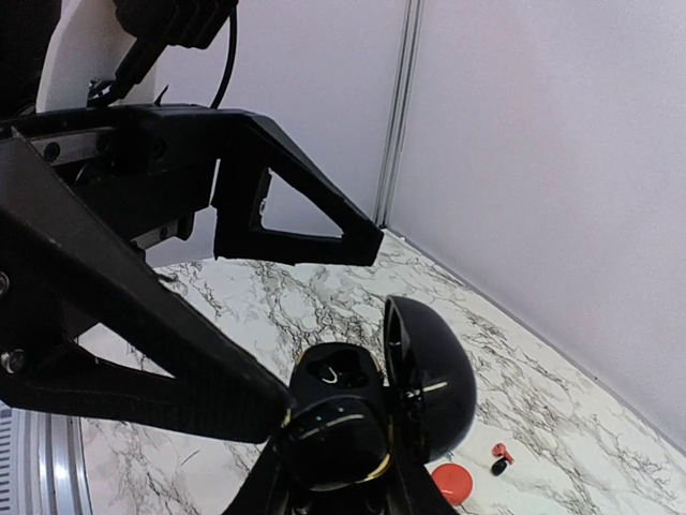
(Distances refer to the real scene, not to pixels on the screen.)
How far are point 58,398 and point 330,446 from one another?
0.205 ft

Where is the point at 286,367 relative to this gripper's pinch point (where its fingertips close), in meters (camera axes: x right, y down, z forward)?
(-0.064, 0.099, 0.388)

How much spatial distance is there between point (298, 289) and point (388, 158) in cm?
44.6

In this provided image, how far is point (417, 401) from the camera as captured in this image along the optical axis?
71mm

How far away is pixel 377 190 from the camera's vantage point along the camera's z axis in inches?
37.48

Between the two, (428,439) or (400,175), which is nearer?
(428,439)

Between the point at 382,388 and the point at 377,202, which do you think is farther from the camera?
the point at 377,202

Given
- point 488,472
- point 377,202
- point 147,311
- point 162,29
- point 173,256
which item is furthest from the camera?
point 377,202

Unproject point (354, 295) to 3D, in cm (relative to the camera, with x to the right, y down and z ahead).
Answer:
(3.7, 7.1, 65.2)

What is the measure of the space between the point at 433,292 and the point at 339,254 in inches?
22.63

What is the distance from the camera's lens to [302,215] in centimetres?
85.1

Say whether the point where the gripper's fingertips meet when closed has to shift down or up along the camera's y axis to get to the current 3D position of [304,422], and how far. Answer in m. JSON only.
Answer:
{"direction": "up", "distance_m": 0.018}

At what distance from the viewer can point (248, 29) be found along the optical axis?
595 millimetres

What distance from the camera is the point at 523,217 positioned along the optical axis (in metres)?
0.62

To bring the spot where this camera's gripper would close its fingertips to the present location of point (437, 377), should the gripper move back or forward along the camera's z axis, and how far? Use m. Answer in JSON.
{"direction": "back", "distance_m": 0.023}

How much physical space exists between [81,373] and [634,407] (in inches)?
27.94

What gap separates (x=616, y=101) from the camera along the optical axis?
0.42 m

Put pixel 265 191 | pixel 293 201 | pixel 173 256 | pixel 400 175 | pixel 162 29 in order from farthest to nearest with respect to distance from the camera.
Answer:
pixel 400 175 → pixel 293 201 → pixel 173 256 → pixel 265 191 → pixel 162 29

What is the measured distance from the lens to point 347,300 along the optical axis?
0.63 m

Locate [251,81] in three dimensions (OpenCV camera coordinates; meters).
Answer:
(-0.159, -0.337, 0.650)

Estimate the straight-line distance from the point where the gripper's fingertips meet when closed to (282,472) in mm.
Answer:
31

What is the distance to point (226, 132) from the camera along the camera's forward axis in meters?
0.14

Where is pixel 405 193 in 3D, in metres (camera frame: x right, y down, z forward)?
(0.179, -0.153, 0.897)

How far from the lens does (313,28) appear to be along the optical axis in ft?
2.16

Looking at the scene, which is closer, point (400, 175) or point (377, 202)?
point (400, 175)

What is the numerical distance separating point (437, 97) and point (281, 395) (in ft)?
2.70
